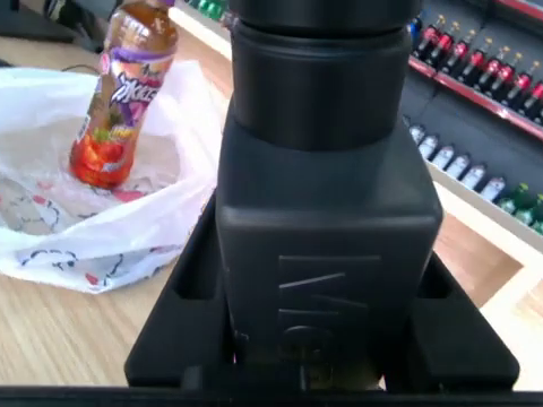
distance between the surface at x=229, y=148 and the surface at x=334, y=346: 1.8 inches
distance between the surface at x=22, y=105 and the surface at x=22, y=48: 13.6 inches
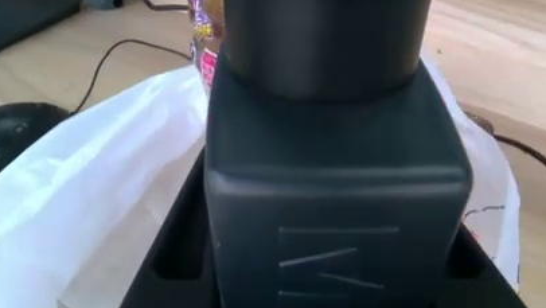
distance between the surface at x=386, y=62 and the surface at x=465, y=98: 15.8 inches
distance between the surface at x=179, y=104 and the surface at x=422, y=234: 9.1 inches
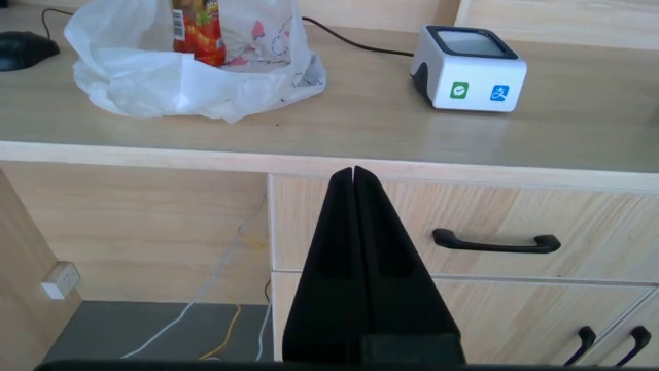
distance between the surface at x=18, y=36 and the surface at x=103, y=348: 38.9 inches
distance between the surface at x=54, y=240 and the surface at x=642, y=263: 51.2 inches
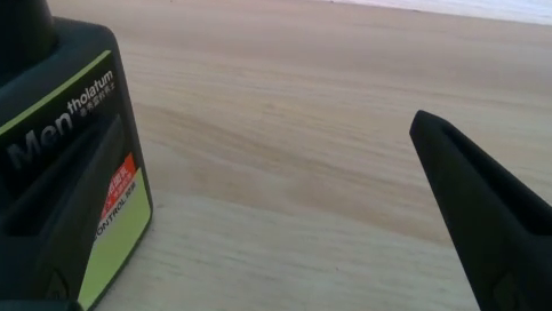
distance between the surface at x=24, y=270 and the surface at x=264, y=272: 4.4 inches
distance between the surface at x=398, y=165 and the surface at x=207, y=239: 4.5 inches
